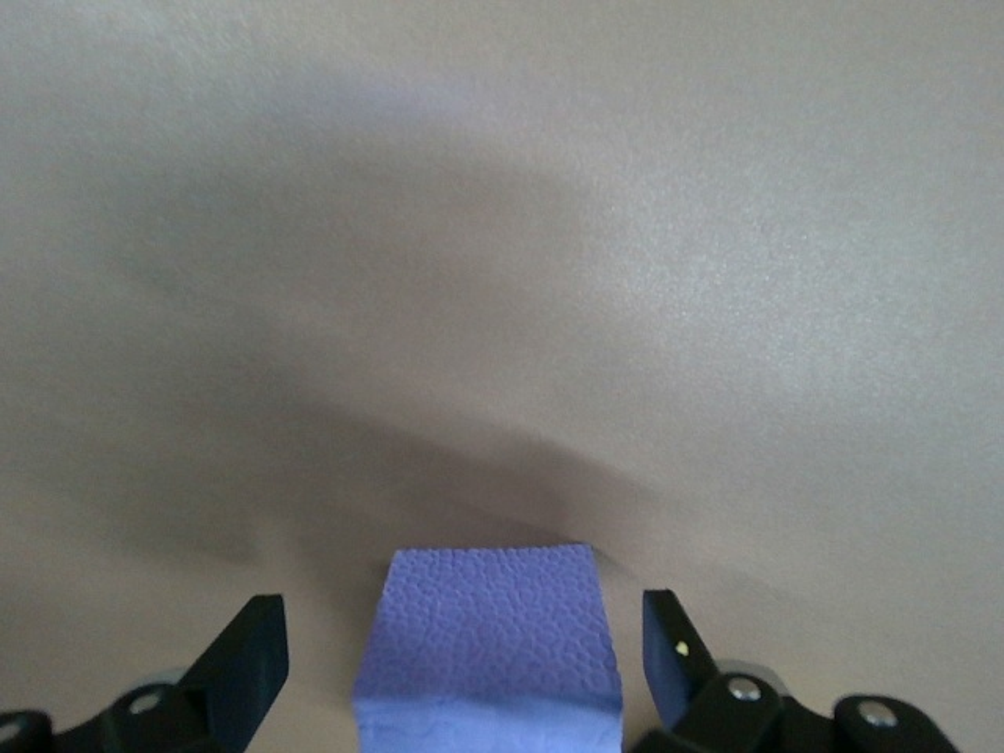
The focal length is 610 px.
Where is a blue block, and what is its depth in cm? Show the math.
Position in the image: (490, 658)
Edge pixels: (367, 648), (612, 648)
Size in the image = 612 − 367 = 245 px
True size ≈ 5.8 cm
Distance = focal length × true size ÷ size in the image = 610 × 5.8 ÷ 245 = 14.4 cm
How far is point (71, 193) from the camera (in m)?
0.157
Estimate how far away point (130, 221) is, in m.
0.159
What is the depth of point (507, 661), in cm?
13.9
